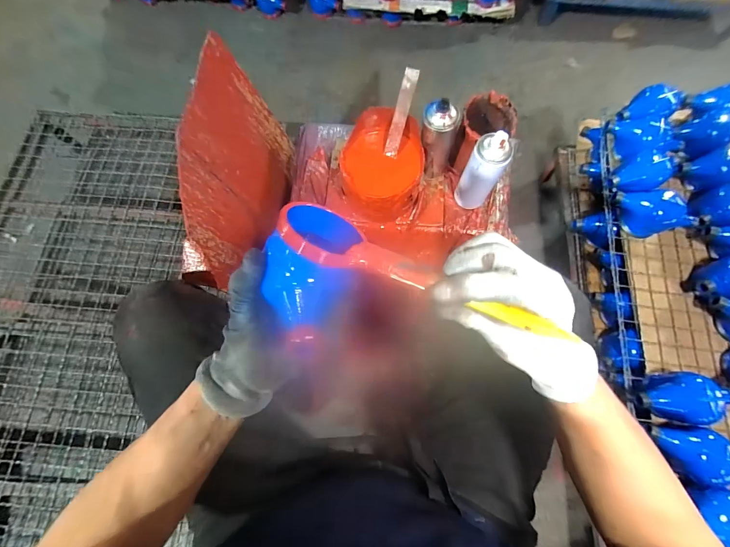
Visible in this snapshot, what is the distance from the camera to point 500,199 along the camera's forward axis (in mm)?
715

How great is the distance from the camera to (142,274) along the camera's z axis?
0.843 m

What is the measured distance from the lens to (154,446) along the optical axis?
277 mm

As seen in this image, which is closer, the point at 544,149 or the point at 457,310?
the point at 457,310

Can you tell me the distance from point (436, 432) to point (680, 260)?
0.641 meters

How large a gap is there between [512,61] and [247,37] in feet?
3.087

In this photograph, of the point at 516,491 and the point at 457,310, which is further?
the point at 516,491

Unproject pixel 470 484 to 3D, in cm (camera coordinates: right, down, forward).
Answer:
(13.4, 27.0, 41.7)

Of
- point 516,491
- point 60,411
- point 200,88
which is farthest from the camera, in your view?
point 60,411

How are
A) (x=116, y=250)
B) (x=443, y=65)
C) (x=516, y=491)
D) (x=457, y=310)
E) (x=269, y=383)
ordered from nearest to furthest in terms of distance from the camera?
(x=457, y=310)
(x=269, y=383)
(x=516, y=491)
(x=116, y=250)
(x=443, y=65)

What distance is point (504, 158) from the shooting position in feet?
1.854

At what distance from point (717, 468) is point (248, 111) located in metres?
1.042

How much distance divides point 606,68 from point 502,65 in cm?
32.9

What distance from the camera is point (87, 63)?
1.055m

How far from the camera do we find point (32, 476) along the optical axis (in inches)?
26.57

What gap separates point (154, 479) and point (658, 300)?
0.842 meters

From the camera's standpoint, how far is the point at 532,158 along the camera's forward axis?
1.022 metres

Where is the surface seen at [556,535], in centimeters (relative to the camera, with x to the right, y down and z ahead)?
(41.0, 56.2, 70.2)

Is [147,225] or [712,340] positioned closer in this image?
[712,340]

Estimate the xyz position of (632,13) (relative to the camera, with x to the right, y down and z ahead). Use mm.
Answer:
(887, -861, 1097)

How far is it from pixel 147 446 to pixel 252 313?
145 mm

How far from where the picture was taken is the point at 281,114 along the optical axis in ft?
3.570

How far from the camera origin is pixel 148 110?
121.2 cm
